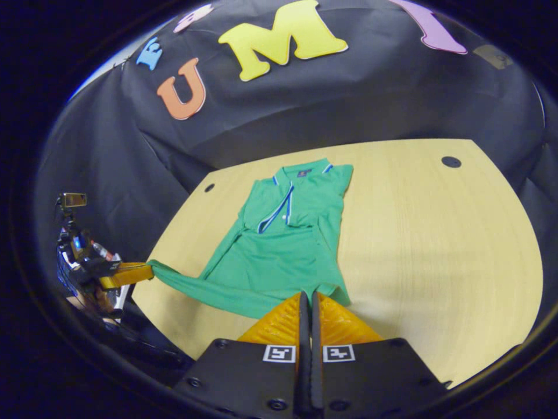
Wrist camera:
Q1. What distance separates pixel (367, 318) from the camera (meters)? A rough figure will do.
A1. 0.19 meters.

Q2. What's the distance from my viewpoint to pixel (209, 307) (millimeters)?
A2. 312 millimeters.

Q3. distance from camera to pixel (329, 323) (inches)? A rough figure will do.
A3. 3 inches.

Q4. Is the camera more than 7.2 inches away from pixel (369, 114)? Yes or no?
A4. Yes.

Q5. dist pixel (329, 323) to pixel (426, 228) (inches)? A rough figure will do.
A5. 11 inches.

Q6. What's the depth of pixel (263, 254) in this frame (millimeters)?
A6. 356 millimeters.

